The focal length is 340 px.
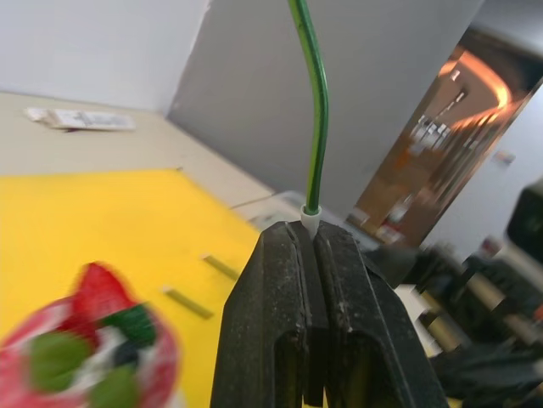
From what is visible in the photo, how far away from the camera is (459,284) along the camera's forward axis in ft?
0.556

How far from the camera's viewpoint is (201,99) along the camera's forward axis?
0.826 m

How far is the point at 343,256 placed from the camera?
71 millimetres

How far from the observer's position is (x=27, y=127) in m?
0.464

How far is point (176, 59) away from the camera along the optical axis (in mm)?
793

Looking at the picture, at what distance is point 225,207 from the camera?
0.510 metres

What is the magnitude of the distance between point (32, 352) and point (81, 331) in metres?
0.018

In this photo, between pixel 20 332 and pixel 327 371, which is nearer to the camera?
pixel 327 371

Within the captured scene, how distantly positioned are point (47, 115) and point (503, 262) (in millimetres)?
591

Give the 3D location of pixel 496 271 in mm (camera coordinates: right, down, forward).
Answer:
(111, 33, 165)

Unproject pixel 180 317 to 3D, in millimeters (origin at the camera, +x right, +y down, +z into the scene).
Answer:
(-78, 94, 282)

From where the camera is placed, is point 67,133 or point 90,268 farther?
point 67,133

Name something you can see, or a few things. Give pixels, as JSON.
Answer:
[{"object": "green candle", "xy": [316, 111]}]

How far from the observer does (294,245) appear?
0.245 feet

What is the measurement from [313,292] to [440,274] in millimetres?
142

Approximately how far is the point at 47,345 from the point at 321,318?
0.132 meters

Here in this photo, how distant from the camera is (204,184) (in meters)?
0.586

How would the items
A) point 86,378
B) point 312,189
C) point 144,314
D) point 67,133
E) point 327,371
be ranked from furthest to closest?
point 67,133 → point 144,314 → point 86,378 → point 312,189 → point 327,371
